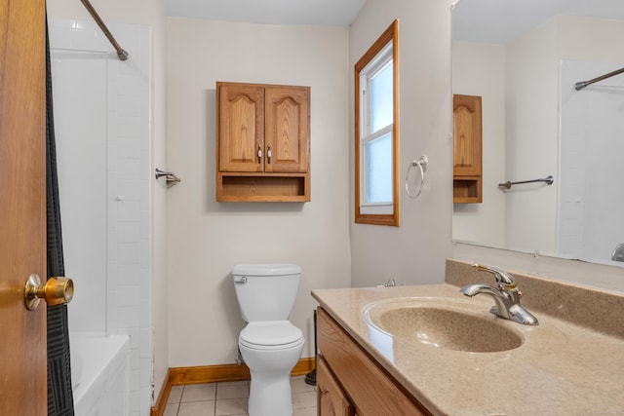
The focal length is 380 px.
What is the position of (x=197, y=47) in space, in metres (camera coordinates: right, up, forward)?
(-0.78, 1.10, 2.60)

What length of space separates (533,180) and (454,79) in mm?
563

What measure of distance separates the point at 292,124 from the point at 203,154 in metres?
0.65

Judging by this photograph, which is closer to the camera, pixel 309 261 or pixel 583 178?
pixel 583 178

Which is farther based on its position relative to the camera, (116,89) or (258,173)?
(258,173)

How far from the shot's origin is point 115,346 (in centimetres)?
178

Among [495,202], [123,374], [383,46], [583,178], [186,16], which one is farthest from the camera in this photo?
[186,16]

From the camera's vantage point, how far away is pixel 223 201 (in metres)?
2.45

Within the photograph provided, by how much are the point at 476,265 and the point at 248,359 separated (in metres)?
1.43

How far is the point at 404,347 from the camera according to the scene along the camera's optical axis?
80 cm

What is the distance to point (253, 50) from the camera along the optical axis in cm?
268

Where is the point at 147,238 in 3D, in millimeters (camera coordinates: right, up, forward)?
(-836, -154, 1934)

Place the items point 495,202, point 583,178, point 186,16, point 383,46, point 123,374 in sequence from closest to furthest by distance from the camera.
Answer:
point 583,178 → point 495,202 → point 123,374 → point 383,46 → point 186,16

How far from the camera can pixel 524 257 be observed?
1.16 meters

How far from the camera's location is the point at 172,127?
2.56 m

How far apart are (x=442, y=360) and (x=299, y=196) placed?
1.98m

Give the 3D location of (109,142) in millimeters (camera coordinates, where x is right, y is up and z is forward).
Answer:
(-1013, 327, 1902)

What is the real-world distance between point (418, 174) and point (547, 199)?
0.75m

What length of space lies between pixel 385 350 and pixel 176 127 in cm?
224

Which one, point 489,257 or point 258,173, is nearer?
point 489,257

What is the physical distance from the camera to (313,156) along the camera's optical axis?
277 cm

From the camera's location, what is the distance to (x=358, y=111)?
261 centimetres

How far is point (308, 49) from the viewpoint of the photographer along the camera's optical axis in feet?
9.04
